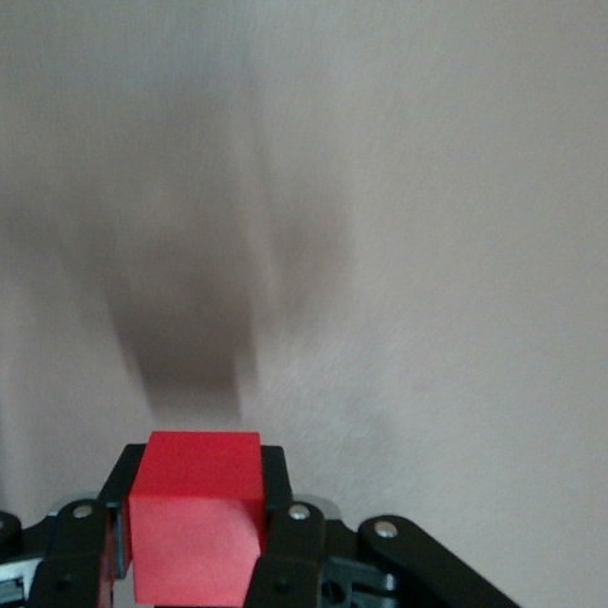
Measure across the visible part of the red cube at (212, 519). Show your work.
True size ≈ 3.4 cm
Endpoints: (128, 519), (264, 519)
Apparent size = 264 − 128 = 136 px
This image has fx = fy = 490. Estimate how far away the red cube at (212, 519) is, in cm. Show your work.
Distance = focal length × true size / apparent size = 490 × 3.4 / 136 = 12.2 cm
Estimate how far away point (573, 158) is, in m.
0.159
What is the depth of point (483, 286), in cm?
17.3
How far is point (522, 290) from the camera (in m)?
0.172
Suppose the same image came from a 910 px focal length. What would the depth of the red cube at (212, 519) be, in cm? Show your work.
Distance = focal length × true size / apparent size = 910 × 3.4 / 136 = 22.8 cm
